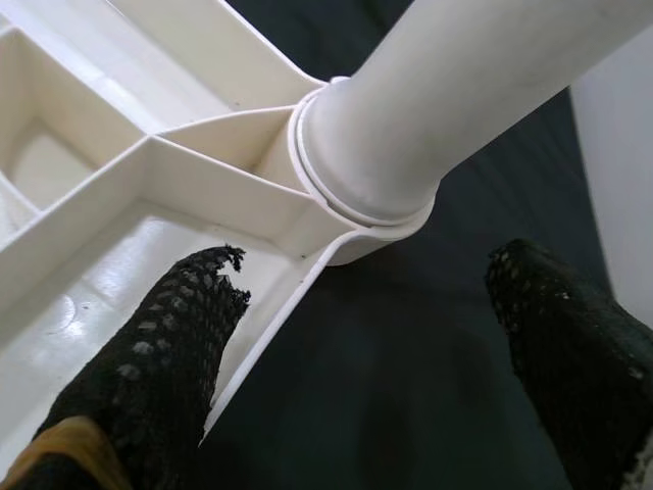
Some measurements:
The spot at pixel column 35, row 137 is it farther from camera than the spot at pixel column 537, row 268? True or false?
true

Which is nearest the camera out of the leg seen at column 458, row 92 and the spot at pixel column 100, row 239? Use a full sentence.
Measured from the camera, the closer of the leg seen at column 458, row 92 and the spot at pixel column 100, row 239 is the leg seen at column 458, row 92.

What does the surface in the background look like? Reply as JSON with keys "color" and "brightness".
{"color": "dark green-black", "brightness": "dark"}

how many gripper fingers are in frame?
Two fingers

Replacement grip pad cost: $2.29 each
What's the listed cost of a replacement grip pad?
A replacement grip pad is listed at $2.29.

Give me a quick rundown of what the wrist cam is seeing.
A white plastic tube sits in a round socket at the corner of an off-white molded plastic piece with raised dividing walls. Two black, textured gripper fingers reach in from the bottom and right, and the one on the left has a ragged tip. The background behind them is mostly dark.

